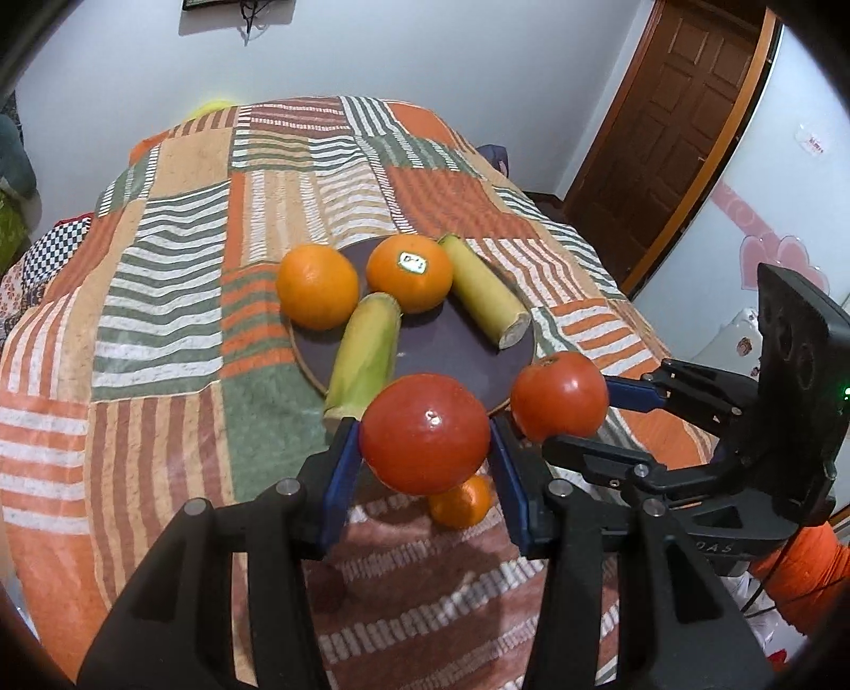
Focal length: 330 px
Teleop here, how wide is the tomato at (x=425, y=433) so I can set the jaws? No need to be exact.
Around 43 mm across.
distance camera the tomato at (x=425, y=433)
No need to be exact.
The depth is 96 mm.
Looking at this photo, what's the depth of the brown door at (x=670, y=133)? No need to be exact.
Around 1178 mm.
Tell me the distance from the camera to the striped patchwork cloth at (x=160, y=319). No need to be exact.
Somewhere near 210 mm.
